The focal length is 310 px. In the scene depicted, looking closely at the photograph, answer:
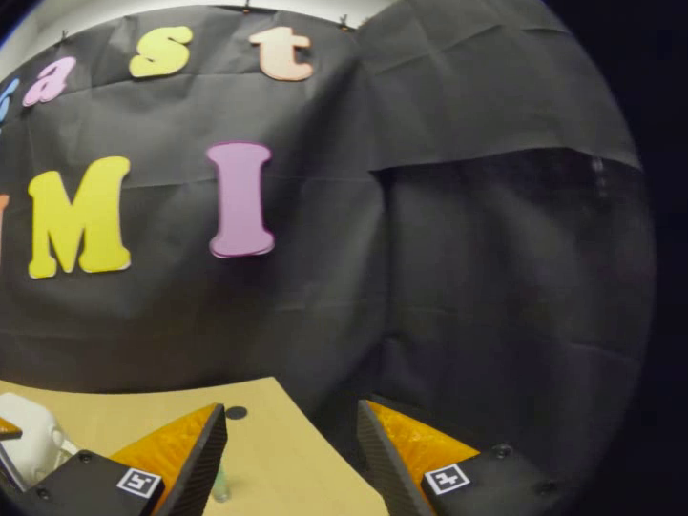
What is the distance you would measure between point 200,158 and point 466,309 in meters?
0.858

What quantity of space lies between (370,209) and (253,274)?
1.444 ft

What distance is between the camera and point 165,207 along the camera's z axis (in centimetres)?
63.1

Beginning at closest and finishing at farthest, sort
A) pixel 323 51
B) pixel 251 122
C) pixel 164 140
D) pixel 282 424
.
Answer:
pixel 282 424 → pixel 164 140 → pixel 251 122 → pixel 323 51

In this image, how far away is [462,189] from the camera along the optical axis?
787 mm

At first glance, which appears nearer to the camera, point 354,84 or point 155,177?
point 155,177

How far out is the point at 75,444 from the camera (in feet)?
0.957

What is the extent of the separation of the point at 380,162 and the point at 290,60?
53.5cm

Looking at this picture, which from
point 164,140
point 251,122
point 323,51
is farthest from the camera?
point 323,51

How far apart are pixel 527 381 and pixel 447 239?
1.679 ft

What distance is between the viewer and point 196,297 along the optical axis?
66.2 centimetres

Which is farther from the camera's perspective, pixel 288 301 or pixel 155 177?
pixel 288 301

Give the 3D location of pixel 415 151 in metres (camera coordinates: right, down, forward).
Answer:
(0.234, -0.376, 0.863)

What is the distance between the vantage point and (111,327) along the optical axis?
55.3 centimetres

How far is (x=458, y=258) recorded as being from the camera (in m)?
0.806

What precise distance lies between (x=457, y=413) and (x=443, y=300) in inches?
16.25

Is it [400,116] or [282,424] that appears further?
[400,116]

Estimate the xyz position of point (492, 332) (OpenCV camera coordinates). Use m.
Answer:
(0.417, 0.221, 0.722)

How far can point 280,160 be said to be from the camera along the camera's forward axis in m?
0.782

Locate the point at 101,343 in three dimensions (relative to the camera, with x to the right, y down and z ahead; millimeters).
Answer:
(-605, 247, 539)

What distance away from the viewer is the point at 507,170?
0.680 m

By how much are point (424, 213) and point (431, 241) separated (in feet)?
0.333

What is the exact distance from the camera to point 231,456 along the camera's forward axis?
0.407 m
